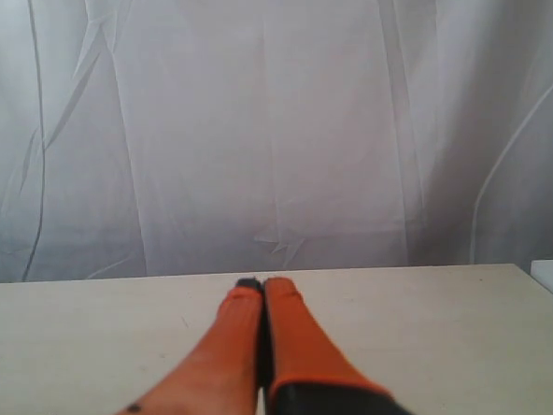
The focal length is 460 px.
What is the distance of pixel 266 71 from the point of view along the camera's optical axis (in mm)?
743

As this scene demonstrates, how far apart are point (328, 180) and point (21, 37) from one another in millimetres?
561

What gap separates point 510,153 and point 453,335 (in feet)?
1.222

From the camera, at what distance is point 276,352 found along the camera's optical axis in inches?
3.32

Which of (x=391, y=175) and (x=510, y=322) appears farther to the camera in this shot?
(x=391, y=175)

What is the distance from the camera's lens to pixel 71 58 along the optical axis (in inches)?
29.57

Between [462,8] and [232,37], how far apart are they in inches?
14.04

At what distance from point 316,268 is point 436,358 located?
0.360 metres

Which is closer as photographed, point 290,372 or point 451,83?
point 290,372

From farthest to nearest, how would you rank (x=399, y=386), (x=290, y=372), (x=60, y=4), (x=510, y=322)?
(x=60, y=4) → (x=510, y=322) → (x=399, y=386) → (x=290, y=372)

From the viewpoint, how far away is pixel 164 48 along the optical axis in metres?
0.738

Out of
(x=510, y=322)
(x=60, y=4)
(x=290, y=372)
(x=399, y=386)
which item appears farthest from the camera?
(x=60, y=4)

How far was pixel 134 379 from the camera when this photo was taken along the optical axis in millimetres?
492

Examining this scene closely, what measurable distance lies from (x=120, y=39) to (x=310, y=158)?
36.8 cm

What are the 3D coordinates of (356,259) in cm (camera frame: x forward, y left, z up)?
(84.3, -14.5, -9.4)

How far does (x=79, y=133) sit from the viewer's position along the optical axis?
792mm

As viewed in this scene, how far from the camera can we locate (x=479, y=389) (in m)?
0.460

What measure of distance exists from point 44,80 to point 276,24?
15.79 inches

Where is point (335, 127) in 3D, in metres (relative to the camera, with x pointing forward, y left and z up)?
(0.767, -0.099, 0.134)

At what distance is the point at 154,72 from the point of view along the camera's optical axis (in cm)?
75.2

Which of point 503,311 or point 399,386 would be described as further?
point 503,311

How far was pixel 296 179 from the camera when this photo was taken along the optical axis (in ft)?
2.620

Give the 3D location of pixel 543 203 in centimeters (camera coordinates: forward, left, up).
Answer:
(79.9, -45.2, 0.8)
